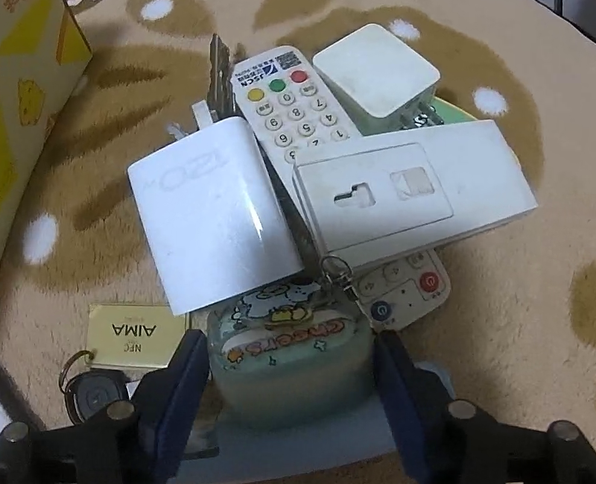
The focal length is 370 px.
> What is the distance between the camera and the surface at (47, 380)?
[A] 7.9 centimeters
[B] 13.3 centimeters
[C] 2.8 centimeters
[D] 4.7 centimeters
B
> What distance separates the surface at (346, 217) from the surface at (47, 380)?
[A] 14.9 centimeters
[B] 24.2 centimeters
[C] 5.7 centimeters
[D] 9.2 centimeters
A
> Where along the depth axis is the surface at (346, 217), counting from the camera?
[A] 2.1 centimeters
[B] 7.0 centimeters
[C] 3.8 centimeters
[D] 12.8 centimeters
D
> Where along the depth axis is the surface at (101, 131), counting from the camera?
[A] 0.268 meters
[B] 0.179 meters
B
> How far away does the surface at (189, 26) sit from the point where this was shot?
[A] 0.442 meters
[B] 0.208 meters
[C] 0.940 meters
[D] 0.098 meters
B
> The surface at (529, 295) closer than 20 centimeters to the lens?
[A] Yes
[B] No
A
